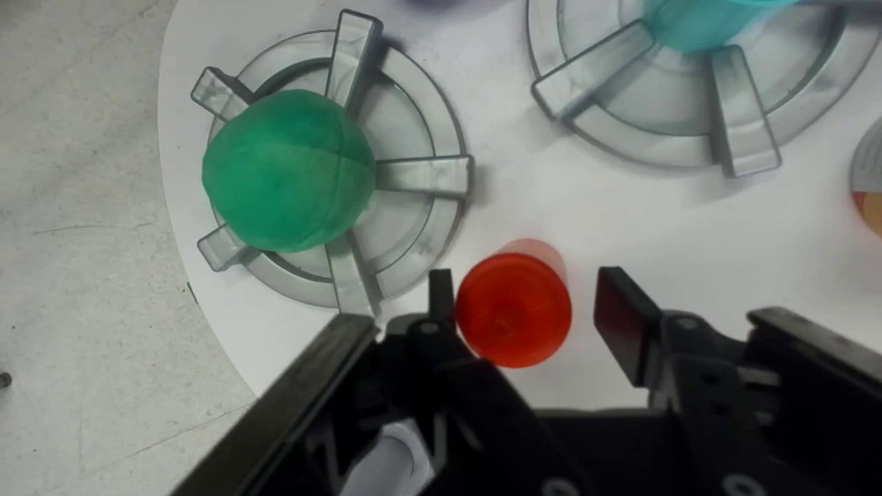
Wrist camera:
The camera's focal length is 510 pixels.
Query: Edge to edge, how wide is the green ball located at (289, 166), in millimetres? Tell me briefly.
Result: The green ball located at (289, 166) is approximately 61 millimeters in width.
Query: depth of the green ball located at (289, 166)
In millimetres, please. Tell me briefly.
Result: The z-distance from the camera to the green ball located at (289, 166) is 172 millimeters.
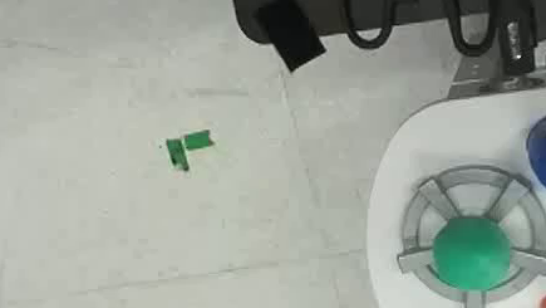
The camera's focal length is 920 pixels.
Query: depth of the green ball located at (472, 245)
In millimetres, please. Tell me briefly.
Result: The z-distance from the camera to the green ball located at (472, 245) is 778 millimeters.
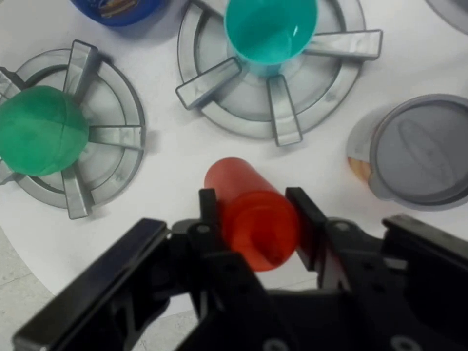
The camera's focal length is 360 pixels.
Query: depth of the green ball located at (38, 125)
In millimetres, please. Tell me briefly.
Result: The z-distance from the camera to the green ball located at (38, 125) is 227 millimeters.
